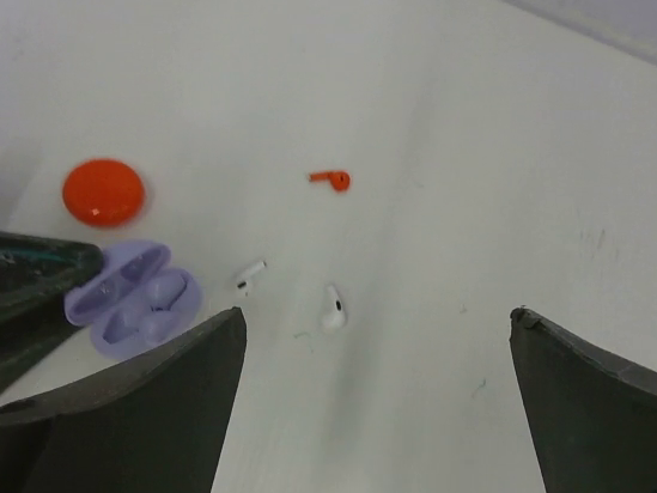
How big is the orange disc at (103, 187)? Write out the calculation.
Real size ≈ 4.5 cm
Opposite edges: (103, 159), (103, 225)
Size in the image = 225 - 159 = 66 px
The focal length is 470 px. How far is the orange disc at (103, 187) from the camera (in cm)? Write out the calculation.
Depth = focal length · real size / size in the image = 470 · 4.5 / 66 = 32.0 cm
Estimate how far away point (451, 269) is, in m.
0.37
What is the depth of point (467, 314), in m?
0.36
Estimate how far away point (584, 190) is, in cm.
42.6
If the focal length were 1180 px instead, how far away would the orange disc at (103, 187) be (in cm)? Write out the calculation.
Depth = focal length · real size / size in the image = 1180 · 4.5 / 66 = 80.5 cm
